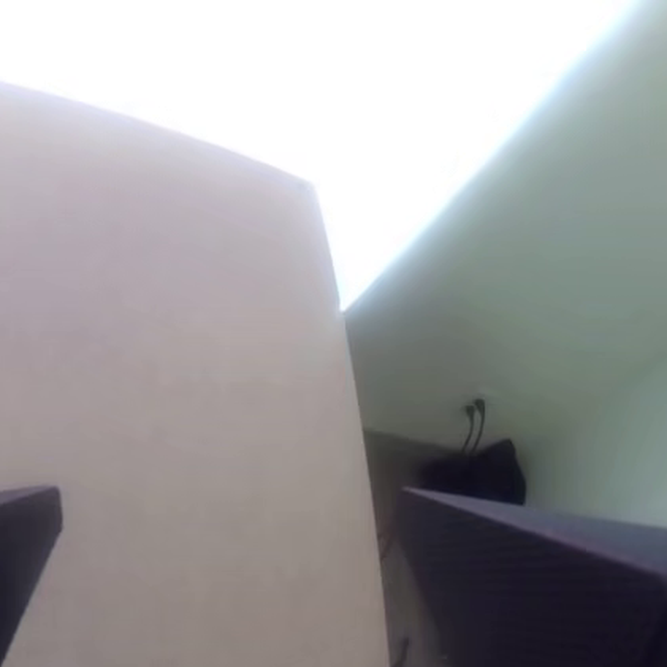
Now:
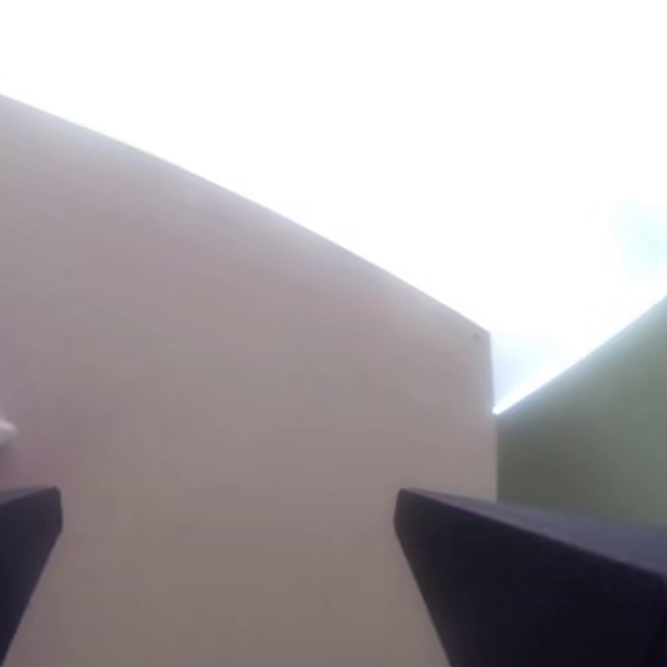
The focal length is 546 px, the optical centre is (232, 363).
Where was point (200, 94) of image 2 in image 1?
[25, 31]
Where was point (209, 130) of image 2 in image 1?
[37, 62]
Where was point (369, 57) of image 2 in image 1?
out of view
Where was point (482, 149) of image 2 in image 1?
[290, 32]
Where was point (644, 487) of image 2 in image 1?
[530, 347]
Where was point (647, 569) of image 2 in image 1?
on the gripper
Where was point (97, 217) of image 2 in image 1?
out of view
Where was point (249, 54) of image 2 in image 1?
out of view
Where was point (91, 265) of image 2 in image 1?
out of view
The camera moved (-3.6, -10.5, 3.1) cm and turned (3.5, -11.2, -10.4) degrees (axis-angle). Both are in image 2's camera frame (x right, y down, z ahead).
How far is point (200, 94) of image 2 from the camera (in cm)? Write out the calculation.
Same point in image 1: (25, 31)
Lens distortion: too large to triangulate
Depth by eye ≈ 64.5 cm
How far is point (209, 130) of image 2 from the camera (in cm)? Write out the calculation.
Same point in image 1: (37, 62)
Lens distortion: too large to triangulate
Depth by eye ≈ 68.0 cm
